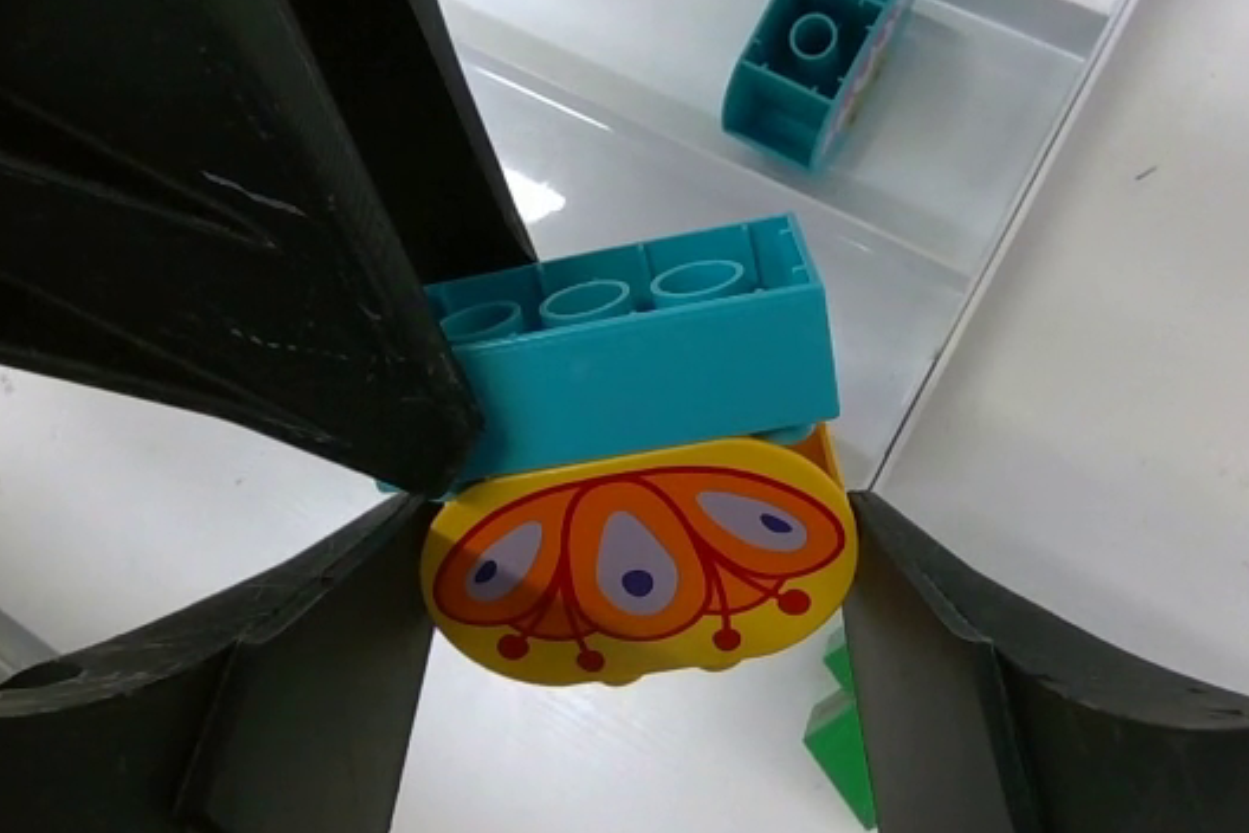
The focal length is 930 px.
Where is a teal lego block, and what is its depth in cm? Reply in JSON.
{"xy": [672, 339], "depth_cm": 11.6}
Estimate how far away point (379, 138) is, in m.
0.135
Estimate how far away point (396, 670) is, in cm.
12.3
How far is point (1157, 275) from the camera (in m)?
0.280
